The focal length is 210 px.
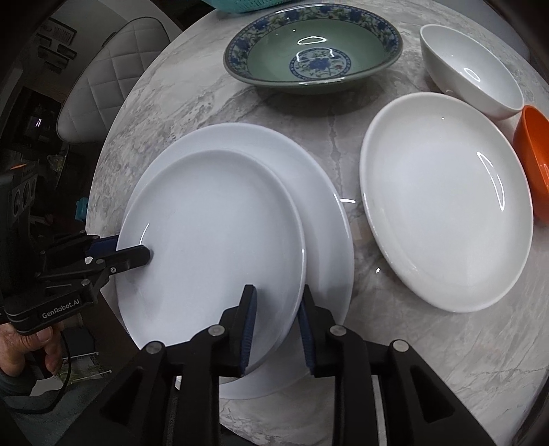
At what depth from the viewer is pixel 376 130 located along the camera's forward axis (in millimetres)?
107

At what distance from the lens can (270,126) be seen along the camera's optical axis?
16.1 centimetres

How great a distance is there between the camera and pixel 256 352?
11.3cm

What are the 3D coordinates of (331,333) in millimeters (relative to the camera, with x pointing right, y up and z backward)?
(22, -38, -76)

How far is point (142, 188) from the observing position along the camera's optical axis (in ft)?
0.561

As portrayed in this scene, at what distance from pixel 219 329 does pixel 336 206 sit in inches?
3.42

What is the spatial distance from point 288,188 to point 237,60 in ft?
0.415

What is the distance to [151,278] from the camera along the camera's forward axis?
16.3 centimetres

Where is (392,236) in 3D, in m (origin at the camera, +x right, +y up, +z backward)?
(0.074, 0.000, -0.118)

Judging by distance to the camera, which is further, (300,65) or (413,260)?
(300,65)

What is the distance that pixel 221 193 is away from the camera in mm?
146

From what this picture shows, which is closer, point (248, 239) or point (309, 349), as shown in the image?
point (309, 349)

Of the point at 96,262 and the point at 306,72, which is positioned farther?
the point at 306,72

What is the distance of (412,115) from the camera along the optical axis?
108mm

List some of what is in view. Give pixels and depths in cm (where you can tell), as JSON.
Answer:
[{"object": "smaller white plate", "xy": [213, 240], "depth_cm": 15.0}, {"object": "shallow white plate", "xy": [446, 199], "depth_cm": 11.2}, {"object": "larger white plate", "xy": [319, 192], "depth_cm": 11.9}, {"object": "white bowl", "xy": [470, 69]}, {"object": "orange bowl", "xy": [535, 161]}]

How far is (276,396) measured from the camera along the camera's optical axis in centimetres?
13.8

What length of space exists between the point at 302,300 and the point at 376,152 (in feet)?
0.328

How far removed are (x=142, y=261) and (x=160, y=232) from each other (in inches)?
1.22
